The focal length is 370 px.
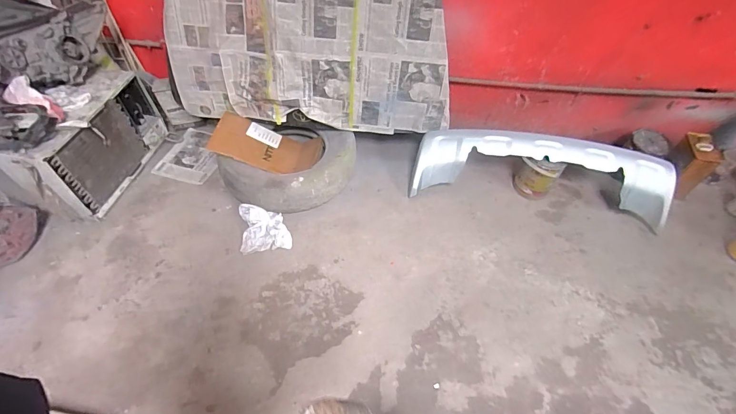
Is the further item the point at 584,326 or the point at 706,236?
the point at 706,236

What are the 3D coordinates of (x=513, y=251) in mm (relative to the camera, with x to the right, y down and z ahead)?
(583, 178, 1495)

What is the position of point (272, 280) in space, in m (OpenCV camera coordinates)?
(-0.363, 0.277, 1.417)

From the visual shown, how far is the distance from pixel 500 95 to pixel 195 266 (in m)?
1.464

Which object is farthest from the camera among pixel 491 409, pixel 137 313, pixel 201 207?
pixel 201 207

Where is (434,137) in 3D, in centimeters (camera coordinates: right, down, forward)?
(29.2, -30.3, 163.5)

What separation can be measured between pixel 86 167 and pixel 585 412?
76.29 inches

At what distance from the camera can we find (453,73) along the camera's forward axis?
5.312ft

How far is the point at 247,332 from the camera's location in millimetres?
1295

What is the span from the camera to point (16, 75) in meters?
1.294

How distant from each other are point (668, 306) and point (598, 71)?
3.037 feet

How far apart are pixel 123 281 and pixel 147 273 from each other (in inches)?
3.23

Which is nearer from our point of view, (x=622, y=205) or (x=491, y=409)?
(x=491, y=409)

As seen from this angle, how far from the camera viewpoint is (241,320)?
1.320m

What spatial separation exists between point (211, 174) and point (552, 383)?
157.5cm

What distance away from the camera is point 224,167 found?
1.551 meters

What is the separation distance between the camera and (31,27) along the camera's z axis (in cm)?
135.6

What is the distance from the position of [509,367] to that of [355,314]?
54.0 cm

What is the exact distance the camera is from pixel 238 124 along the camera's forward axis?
1.687m

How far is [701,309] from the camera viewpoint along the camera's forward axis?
1330 mm

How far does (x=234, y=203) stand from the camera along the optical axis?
5.296 feet

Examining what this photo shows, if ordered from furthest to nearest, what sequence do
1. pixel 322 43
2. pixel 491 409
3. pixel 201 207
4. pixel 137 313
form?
pixel 201 207 → pixel 322 43 → pixel 137 313 → pixel 491 409

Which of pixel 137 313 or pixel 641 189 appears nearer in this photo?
pixel 137 313
